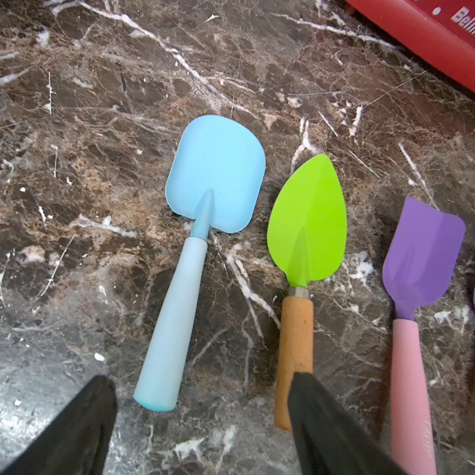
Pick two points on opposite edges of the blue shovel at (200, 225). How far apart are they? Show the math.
True span ~ 20.0 cm
Edges: (146, 408), (232, 120)
Apparent span = sqrt((232 - 146)**2 + (408 - 120)**2) = 301 px
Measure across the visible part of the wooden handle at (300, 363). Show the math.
True span ~ 2.2 cm
Edges: (278, 362), (312, 365)
Apparent span = sqrt((312 - 278)**2 + (365 - 362)**2) = 34 px
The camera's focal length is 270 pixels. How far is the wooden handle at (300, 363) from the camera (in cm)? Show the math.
Depth = focal length * true span / apparent span = 270 * 2.2 / 34 = 17.5 cm
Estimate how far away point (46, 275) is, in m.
0.179
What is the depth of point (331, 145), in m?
0.261
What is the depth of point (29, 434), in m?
0.159
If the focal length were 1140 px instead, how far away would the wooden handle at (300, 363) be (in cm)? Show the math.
Depth = focal length * true span / apparent span = 1140 * 2.2 / 34 = 73.8 cm
